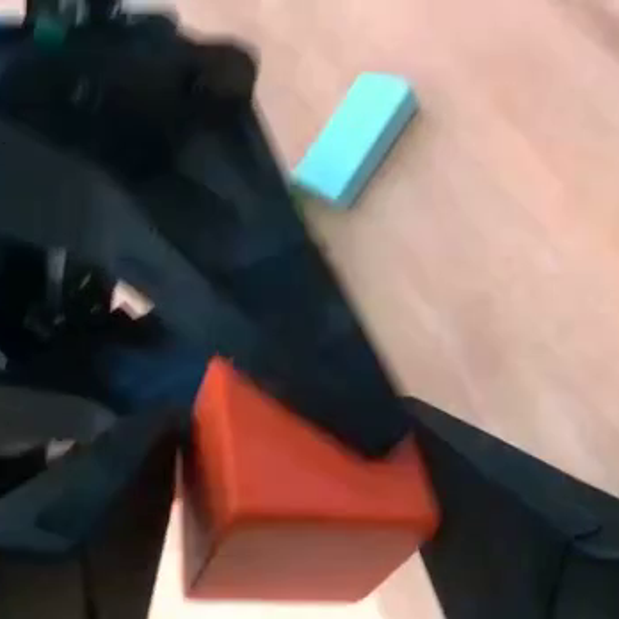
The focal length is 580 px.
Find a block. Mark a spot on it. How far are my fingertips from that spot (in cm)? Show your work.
Where the fingertips would meet: at (291, 426), depth ≈ 11.0 cm
Block: at (372, 114), depth ≈ 26.1 cm
Ahead = object depth - fingertip depth = 26.1 - 11.0 = 15.1 cm
Right of the fingertips ≈ 5.1 cm
Down from the fingertips ≈ -11.4 cm
Straight-line distance = √(ahead² + right² + down²) = √(15.1² + 5.1² + (-11.4)²) = 19.6 cm
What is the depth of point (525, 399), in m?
0.21
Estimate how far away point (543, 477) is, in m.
0.07
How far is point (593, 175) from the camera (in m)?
0.22
